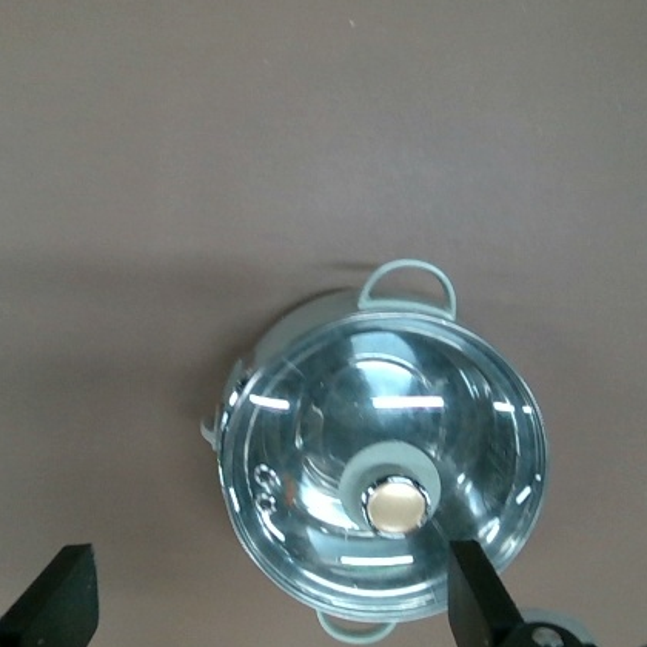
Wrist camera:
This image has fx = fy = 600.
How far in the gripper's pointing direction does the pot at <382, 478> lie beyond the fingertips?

I'd say 0.222 metres.

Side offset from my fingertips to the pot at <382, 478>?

Looks like 0.059 metres to the right.

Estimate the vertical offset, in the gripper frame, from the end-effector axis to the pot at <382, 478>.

Go 0.060 metres down.

